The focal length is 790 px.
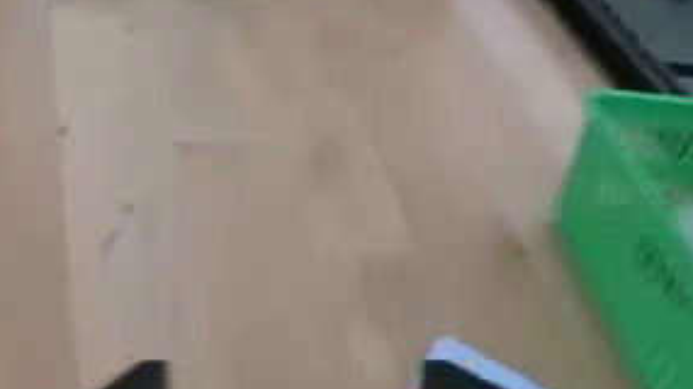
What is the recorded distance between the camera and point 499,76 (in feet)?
1.442

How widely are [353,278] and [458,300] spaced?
41 millimetres

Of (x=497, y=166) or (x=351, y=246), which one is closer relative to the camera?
(x=351, y=246)

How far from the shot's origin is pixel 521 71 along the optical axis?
0.450 metres

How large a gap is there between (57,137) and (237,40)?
120 mm

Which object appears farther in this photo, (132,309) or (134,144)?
(134,144)

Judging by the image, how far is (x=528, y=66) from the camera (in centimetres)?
45.4

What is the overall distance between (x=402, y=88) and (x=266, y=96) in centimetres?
7.3

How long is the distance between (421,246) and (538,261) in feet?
0.166

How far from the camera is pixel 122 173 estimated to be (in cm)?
30.7

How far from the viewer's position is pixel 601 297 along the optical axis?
0.330 meters

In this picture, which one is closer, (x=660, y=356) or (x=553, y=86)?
(x=660, y=356)

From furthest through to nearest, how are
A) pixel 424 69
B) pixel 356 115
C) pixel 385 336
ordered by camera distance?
pixel 424 69
pixel 356 115
pixel 385 336

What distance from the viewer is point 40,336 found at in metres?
0.241

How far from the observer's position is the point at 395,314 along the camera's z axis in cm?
29.5

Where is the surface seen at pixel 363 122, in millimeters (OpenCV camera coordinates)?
(6, -33, 376)

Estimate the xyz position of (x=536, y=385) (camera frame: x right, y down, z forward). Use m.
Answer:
(0.066, 0.068, 0.290)

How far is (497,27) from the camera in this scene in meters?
0.477

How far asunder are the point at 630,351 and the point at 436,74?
177 mm

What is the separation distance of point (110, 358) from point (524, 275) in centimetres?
17.1

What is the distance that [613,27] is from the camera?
0.476m

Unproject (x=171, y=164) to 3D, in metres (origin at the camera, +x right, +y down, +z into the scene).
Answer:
(-0.072, -0.013, 0.319)

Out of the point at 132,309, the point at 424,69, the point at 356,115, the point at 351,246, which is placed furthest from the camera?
the point at 424,69
